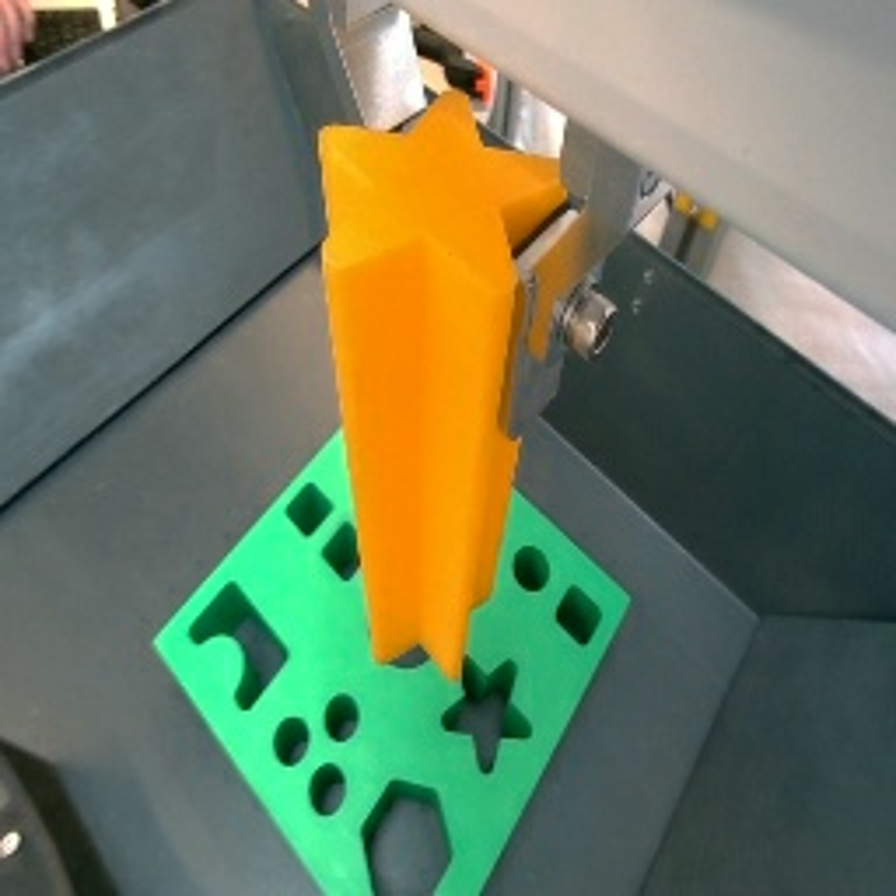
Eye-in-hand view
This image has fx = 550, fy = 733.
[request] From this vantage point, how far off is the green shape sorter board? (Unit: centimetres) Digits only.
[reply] 40.0
